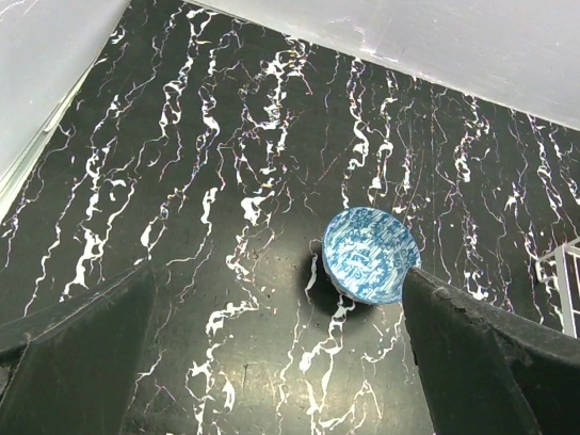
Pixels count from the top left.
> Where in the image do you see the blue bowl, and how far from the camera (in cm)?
column 370, row 256, 51 centimeters
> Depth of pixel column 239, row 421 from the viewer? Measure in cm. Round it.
Maybe 40 centimeters.
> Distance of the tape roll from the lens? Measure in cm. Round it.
The camera can't see the tape roll from here.
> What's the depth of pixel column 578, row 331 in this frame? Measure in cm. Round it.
Around 56 centimeters.
